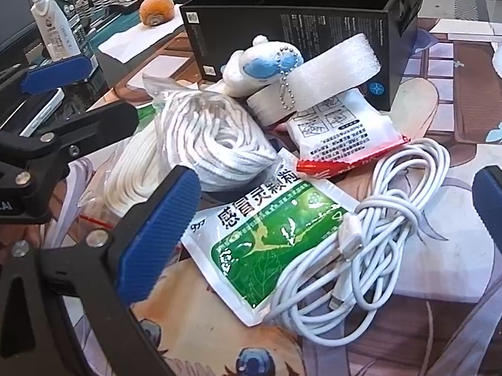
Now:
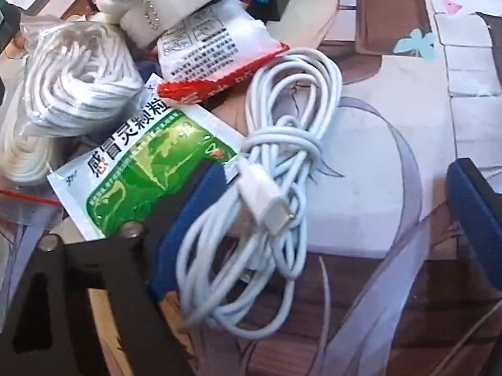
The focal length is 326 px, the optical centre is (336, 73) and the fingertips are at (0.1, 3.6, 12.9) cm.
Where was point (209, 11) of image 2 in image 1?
[337, 100]
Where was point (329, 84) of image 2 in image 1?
[437, 166]
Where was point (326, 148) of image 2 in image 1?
[432, 217]
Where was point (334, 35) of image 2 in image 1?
[437, 126]
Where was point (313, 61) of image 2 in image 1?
[429, 149]
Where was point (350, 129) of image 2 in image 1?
[453, 204]
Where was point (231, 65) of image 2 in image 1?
[363, 151]
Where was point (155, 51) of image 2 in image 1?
[283, 129]
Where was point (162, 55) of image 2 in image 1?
[300, 136]
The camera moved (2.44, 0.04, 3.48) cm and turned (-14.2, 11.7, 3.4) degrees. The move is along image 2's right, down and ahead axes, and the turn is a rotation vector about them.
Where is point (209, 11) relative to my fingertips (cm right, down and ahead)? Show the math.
In image 1: (337, 100)
Lens distortion: too large to triangulate
Depth ≈ 14.9 cm
Right of the camera ≈ -6.2 cm
Down from the camera ≈ -3.0 cm
Offset = (right, down, depth) − fingertips = (-6.2, -3.0, 14.9) − (0.1, 3.6, 12.9) = (-6.3, -6.6, 2.0) cm
Would closing now pinch that exact spot? no
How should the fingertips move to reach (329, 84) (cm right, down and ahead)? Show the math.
In image 1: (437, 166)
Lens distortion: too large to triangulate
Depth ≈ 13.9 cm
Right of the camera = (x − centre x) × depth / focal length = (329 − 336) × 13.9 / 326 = -0.3 cm
Down from the camera = (y − centre y) × depth / focal length = (84 − 73) × 13.9 / 326 = 0.5 cm
Offset = (right, down, depth) − fingertips = (-0.3, 0.5, 13.9) − (0.1, 3.6, 12.9) = (-0.4, -3.1, 1.0) cm
Would closing now pinch that exact spot? no
